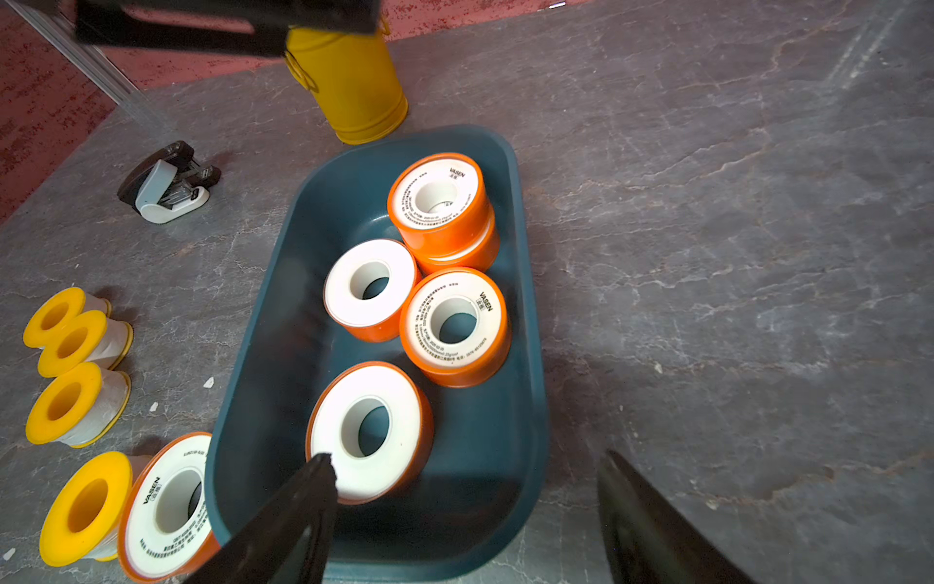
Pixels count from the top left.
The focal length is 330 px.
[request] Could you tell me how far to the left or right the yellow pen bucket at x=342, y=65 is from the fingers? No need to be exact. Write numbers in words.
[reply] left: eleven centimetres
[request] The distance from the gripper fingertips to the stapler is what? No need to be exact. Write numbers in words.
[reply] forty-four centimetres
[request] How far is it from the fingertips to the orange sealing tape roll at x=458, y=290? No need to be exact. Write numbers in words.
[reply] thirteen centimetres
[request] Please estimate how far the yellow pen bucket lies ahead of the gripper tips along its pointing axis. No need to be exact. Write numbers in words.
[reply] twenty-nine centimetres
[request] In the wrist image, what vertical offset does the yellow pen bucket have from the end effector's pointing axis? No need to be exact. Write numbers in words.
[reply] up: twelve centimetres
